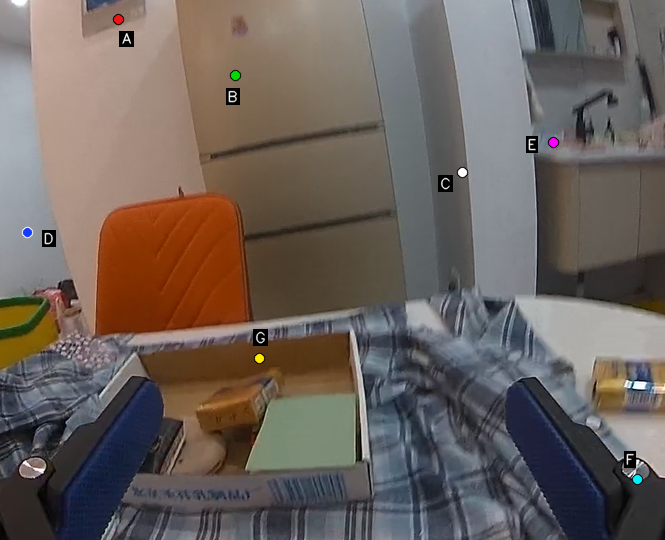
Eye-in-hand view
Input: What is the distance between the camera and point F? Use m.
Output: 0.06 metres
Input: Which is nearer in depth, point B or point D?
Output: point B
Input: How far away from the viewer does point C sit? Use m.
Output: 1.25 metres
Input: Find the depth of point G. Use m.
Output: 0.42 metres
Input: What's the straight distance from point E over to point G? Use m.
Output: 1.61 metres
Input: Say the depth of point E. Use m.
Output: 1.51 metres
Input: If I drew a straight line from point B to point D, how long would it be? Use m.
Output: 2.76 metres
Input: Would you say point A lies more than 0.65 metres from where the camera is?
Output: yes
